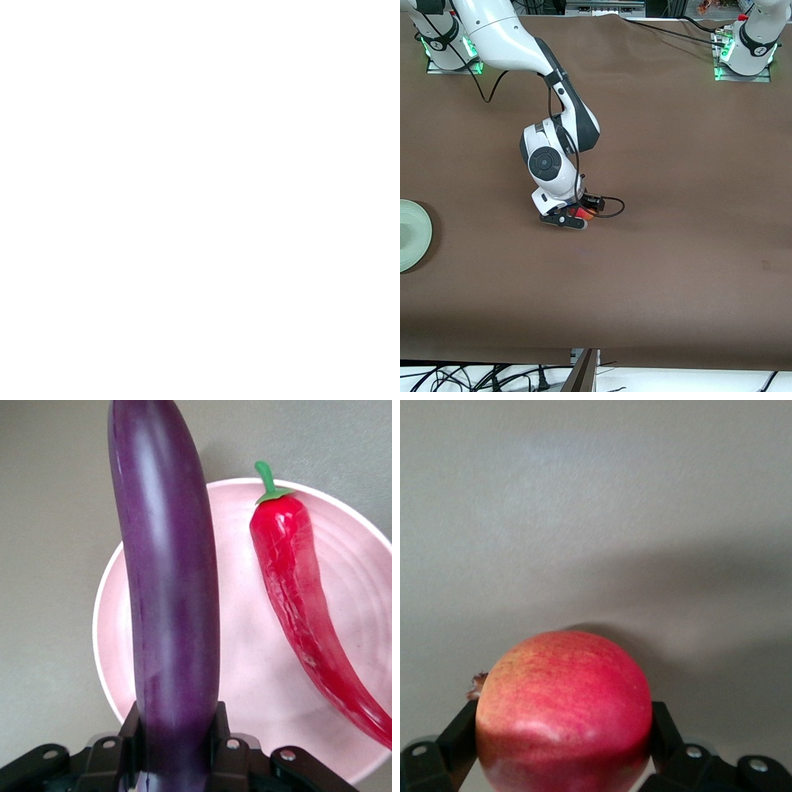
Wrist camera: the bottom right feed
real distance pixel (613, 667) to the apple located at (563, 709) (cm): 2.6
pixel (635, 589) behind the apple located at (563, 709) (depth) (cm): 5.7
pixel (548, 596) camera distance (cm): 17.5
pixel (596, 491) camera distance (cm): 16.2
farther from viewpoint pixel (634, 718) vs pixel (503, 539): pixel (503, 539)
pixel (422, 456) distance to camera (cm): 17.3
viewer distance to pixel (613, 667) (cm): 12.5
